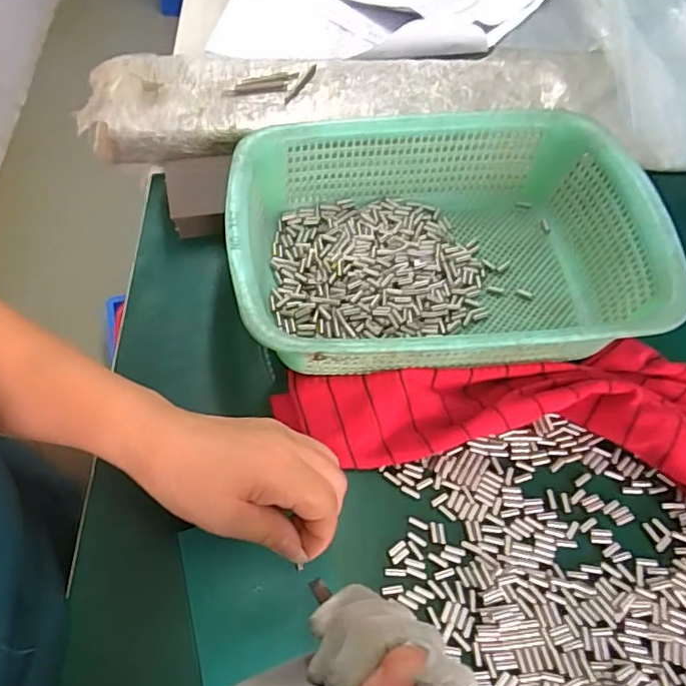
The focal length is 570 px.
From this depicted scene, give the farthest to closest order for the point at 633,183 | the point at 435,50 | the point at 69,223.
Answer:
the point at 69,223
the point at 435,50
the point at 633,183

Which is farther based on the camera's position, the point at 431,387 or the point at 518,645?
the point at 431,387

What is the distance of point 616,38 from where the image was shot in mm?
714

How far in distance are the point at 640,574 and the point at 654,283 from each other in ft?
0.631

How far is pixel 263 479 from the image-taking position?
299mm

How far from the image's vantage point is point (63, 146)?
1561 mm

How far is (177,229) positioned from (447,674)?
396 mm

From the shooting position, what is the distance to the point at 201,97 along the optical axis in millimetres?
532

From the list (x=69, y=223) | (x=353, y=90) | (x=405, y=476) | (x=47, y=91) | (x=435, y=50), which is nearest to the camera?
(x=405, y=476)

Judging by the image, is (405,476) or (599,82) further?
(599,82)

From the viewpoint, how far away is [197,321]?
440mm

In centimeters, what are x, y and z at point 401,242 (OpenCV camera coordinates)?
(4.5, -8.1, 49.4)

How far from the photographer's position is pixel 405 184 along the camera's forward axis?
1.718 ft

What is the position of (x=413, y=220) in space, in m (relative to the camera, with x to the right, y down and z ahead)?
(0.056, -0.102, 0.513)

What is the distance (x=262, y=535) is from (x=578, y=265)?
0.337 metres

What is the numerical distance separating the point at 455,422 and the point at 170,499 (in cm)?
20.0

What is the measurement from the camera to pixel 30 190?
150.9cm

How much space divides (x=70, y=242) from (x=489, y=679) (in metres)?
1.532

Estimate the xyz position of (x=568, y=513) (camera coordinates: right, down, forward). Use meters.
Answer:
(0.148, 0.116, 0.395)

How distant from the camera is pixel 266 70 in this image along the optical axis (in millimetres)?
563

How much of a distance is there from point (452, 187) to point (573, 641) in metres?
0.367

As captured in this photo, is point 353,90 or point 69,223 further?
point 69,223

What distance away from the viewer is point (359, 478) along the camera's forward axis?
1.285ft
